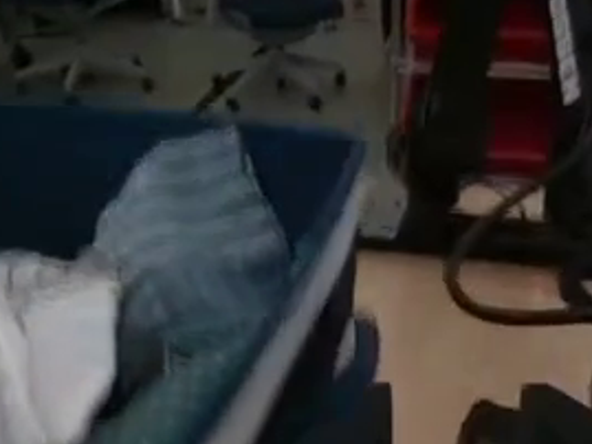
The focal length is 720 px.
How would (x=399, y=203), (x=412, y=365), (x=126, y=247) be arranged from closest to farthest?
1. (x=126, y=247)
2. (x=412, y=365)
3. (x=399, y=203)

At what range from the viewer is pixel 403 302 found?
661 millimetres

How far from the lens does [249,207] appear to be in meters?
0.367

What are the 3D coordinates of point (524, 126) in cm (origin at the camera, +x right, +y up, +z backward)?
(60.0, 25.1, -183.8)

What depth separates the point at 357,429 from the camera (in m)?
0.086

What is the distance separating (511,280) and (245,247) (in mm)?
403

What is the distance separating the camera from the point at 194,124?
0.394m

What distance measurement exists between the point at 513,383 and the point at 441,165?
0.228 m

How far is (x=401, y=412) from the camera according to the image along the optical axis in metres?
0.529

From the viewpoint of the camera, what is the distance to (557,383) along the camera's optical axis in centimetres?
54.2

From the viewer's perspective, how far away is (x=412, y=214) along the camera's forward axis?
2.410 ft

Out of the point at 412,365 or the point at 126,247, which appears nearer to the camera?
the point at 126,247

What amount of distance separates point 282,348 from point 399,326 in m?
0.414

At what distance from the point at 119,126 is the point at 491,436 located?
26.2cm

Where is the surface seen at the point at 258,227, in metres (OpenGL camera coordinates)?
(-0.017, -0.003, -0.361)

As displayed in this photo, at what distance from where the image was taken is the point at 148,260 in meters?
0.354

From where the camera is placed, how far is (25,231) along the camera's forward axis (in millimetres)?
465

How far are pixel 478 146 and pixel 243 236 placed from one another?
37.2cm

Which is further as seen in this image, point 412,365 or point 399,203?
point 399,203

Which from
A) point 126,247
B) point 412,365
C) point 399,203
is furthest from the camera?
point 399,203

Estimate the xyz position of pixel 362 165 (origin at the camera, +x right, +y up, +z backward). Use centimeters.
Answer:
(3.1, 2.5, -32.7)

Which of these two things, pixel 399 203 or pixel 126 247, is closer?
pixel 126 247

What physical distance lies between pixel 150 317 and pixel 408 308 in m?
0.360
